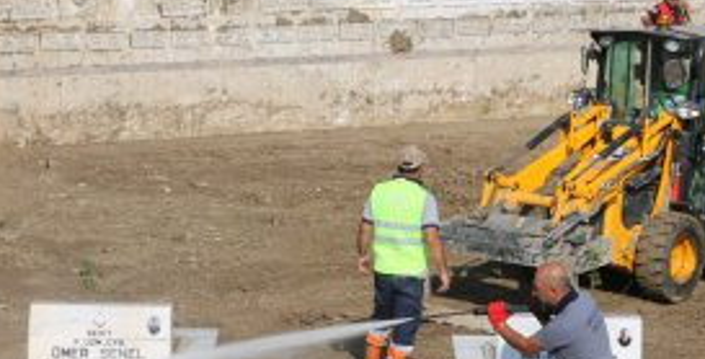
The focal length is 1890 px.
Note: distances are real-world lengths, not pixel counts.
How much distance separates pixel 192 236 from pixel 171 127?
606cm

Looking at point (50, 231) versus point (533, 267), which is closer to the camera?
point (533, 267)

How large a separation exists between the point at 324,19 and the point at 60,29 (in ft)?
11.7

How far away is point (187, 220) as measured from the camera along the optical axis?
62.9 ft

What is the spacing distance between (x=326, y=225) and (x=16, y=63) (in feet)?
20.8

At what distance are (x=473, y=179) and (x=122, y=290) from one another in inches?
249

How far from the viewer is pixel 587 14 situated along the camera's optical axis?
26.3 metres

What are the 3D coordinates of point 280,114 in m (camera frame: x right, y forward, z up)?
(-0.96, 24.90, 0.85)

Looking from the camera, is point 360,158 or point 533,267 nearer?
point 533,267

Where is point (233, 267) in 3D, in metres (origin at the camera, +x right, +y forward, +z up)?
(-1.09, 17.25, -0.80)

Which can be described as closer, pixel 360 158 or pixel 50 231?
pixel 50 231

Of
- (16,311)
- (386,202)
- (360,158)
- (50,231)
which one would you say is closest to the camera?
(386,202)

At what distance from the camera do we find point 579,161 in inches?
632

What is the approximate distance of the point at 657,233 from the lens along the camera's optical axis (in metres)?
15.9

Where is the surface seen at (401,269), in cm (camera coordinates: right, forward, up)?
(34, 1317, -63)

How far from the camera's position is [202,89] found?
2445 centimetres

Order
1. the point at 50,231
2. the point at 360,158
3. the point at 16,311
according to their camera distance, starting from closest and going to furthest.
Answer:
1. the point at 16,311
2. the point at 50,231
3. the point at 360,158

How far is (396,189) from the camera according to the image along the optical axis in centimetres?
1311

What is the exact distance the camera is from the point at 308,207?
19930 mm

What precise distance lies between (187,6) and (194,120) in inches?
58.0

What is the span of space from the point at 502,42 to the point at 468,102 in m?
0.95

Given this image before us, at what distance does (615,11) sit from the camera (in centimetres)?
2660

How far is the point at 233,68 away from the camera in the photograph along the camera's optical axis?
24.6m
